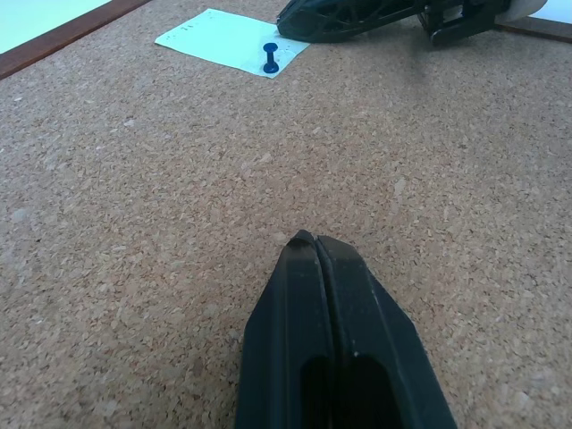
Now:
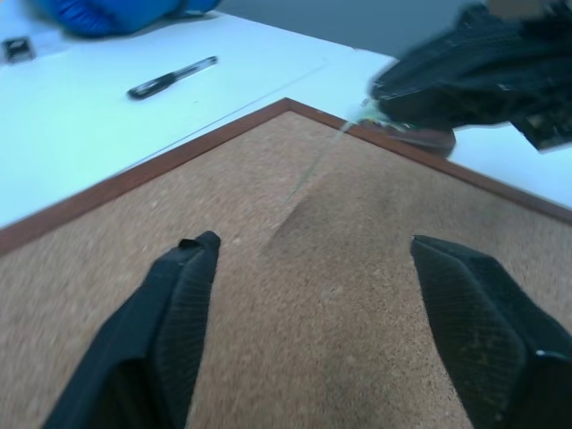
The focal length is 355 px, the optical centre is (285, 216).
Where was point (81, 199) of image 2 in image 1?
out of view
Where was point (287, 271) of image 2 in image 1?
[195, 148]
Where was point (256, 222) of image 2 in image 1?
[157, 99]
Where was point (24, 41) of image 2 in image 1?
out of view
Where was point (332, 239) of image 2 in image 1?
[258, 103]
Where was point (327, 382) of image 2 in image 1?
[248, 273]
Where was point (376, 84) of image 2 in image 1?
moved
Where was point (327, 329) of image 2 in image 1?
[249, 208]
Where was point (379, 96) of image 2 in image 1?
moved
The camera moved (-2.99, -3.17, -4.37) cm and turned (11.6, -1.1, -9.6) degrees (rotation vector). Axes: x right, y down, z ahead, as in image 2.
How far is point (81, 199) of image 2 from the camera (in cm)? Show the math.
Match in image 1: out of view, so can't triangulate
Depth by eye ≈ 20.5 cm
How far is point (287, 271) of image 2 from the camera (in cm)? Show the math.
Match in image 1: (195, 148)
Lens distortion: small
With the camera's turn undone = (195, 148) rotated by (-11.6, 1.1, 9.6) degrees = (210, 207)
Disparity in x = 210 - 287 = -77 px
Pixels from centre = 210 - 285 = -75 px
Depth = (focal length · move right - pixels from centre · move ahead) / disparity = (355 · (-2.99) - (-75) · (-4.37)) / (-77) = (-1061.45 - 327.75) / (-77) = -1389.2 / (-77) = 18.0 cm
